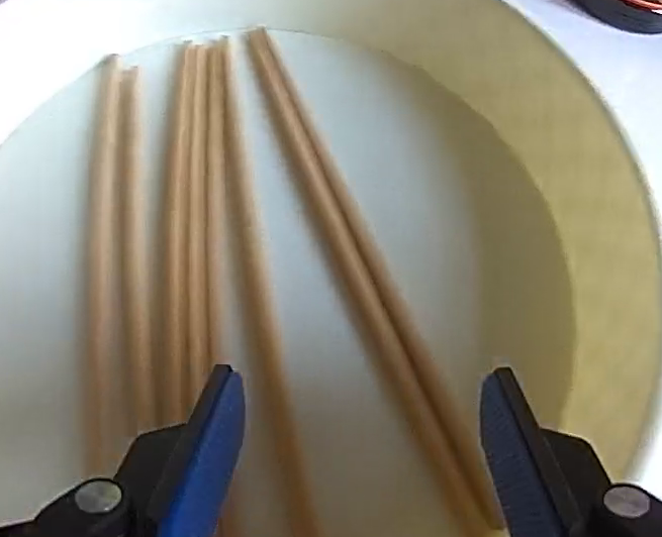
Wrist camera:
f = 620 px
Tell me how far into the scene the chopsticks @ (211,295) sits, measured from the camera. Measure in centimeters. Reply in plain English.
The distance between the lens and the chopsticks @ (211,295) is 22.2 cm.
Which is at a greater distance from the camera, the white basin @ (607,176) or the surface at (222,25)? Reply in plain English.
Seen from the camera, of the white basin @ (607,176) and the surface at (222,25) the further one is the surface at (222,25).
Tell me how far into the scene the surface at (261,423) sits, measured from the camera. Measure in centimeters. Reply in plain English.
The distance between the camera and the surface at (261,423) comes out to 20.7 cm.
Please report the distance between the lens and the surface at (318,419). Measure in centimeters. Reply in plain English.
From the viewpoint of this photo, the surface at (318,419) is 20.9 cm away.
